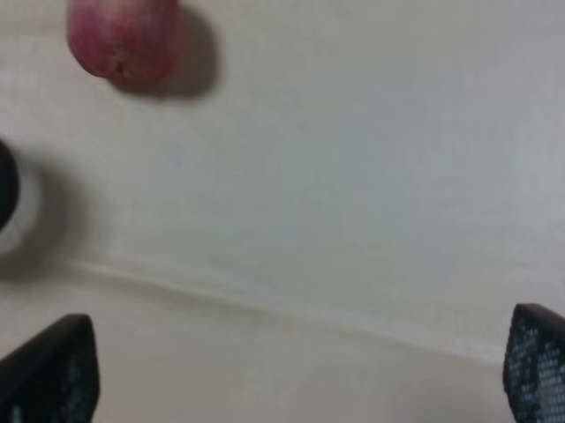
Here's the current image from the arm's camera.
Estimate how far from the lens the surface at 18,29 is. In centimetres, please. A rough figure will do. Answer in JSON. Answer: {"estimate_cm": 36}
Find a peach. Give the pixel, then the depth in centimetres. Answer in JSON. Answer: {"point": [124, 36], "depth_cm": 31}
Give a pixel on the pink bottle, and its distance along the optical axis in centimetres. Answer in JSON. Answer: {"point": null, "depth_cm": null}
